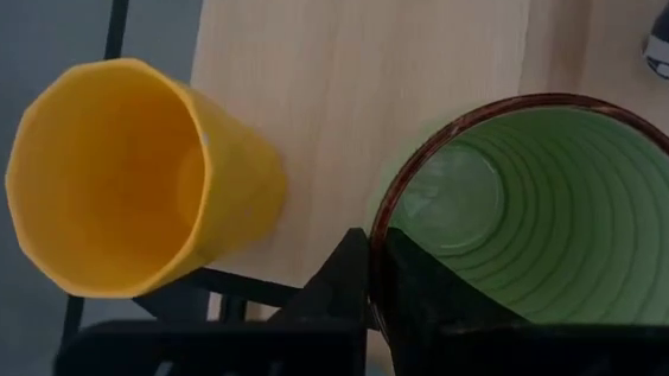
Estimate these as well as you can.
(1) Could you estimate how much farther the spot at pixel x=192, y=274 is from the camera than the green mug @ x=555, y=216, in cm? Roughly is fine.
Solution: Estimated 10 cm.
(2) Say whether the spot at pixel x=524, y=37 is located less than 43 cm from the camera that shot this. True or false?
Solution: true
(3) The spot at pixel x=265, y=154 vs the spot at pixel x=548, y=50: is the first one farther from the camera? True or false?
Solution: false
